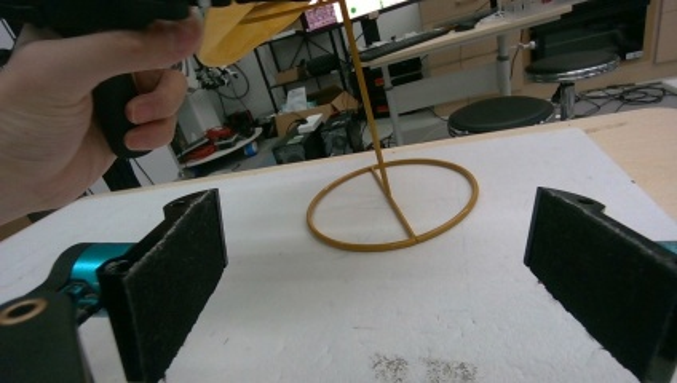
Straight-line distance, the surface at 289,139 to the surface at 91,67: 63in.
The surface at 289,139 appears at a camera distance of 68in.
The Euclidean distance from the surface at 283,102 to the surface at 639,86 measures 105in.
Between the surface at 283,102 and the surface at 639,86, the greater distance from the camera belongs to the surface at 283,102.
Checking the surface at 637,152 against the surface at 620,264, the one with less depth is the surface at 620,264.
